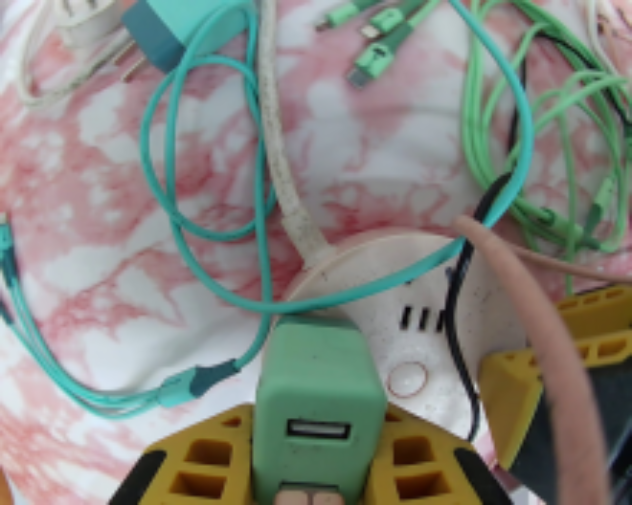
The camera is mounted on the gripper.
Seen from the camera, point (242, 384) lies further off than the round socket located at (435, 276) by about 3.7 cm.
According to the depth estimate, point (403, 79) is 11.9 cm from the camera.
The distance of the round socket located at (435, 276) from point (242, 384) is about 9.3 cm.
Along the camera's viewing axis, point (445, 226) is 12.6 cm out.
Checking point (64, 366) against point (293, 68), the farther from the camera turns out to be point (64, 366).
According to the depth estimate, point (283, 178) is 11.5 cm from the camera.
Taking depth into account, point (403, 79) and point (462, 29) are 4.7 cm apart.
